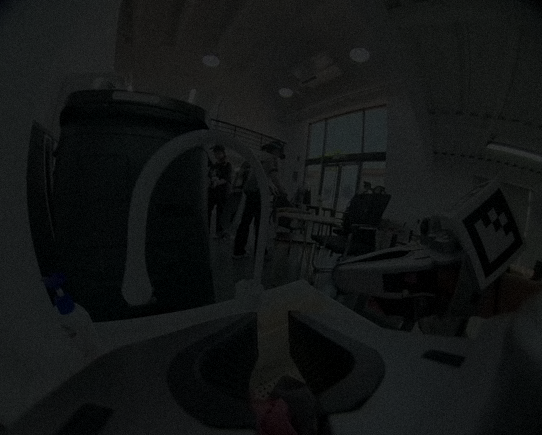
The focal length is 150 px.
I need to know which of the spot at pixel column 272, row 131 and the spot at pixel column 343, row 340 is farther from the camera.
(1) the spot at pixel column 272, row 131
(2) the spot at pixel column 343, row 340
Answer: 1
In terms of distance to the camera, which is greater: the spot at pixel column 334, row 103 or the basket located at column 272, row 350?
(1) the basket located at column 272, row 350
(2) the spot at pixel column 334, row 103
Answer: 2
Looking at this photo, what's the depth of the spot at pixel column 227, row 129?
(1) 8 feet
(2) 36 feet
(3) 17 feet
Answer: 3
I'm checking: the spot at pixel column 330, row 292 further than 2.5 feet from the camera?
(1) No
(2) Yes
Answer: 2
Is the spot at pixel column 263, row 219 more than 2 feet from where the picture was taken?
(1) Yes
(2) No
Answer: 2
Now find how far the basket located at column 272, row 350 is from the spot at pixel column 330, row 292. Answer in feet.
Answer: 4 feet
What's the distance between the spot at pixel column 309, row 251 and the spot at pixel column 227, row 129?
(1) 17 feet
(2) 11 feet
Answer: 1
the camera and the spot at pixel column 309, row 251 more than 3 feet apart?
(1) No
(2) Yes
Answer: 2
